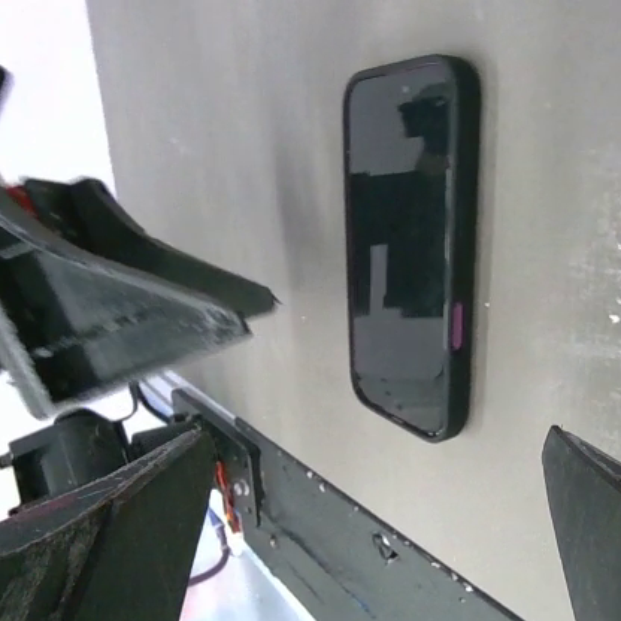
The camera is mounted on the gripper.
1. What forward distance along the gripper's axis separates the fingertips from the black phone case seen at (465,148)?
112 millimetres
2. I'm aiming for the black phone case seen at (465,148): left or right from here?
Right
